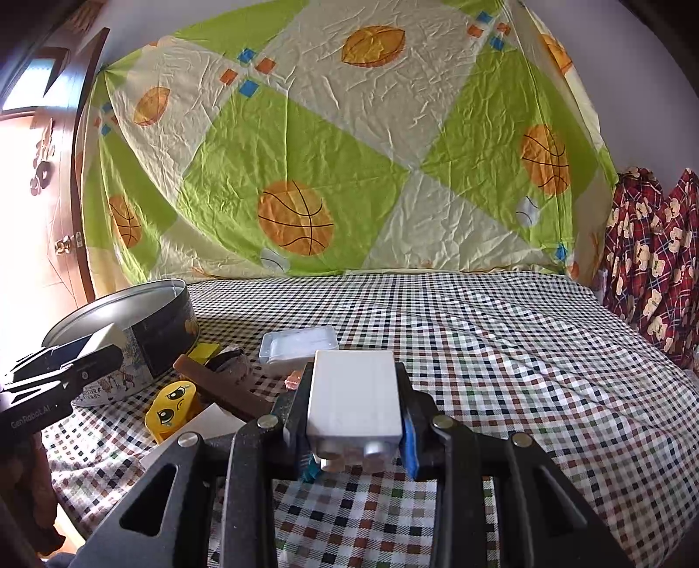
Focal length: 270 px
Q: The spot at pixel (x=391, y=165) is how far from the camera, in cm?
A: 45.6 cm
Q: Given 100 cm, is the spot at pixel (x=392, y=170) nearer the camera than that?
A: yes
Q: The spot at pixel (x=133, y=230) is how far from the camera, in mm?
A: 528 mm
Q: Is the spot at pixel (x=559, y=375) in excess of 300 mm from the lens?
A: no
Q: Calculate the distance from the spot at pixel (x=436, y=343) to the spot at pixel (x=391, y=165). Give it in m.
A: 0.346 m
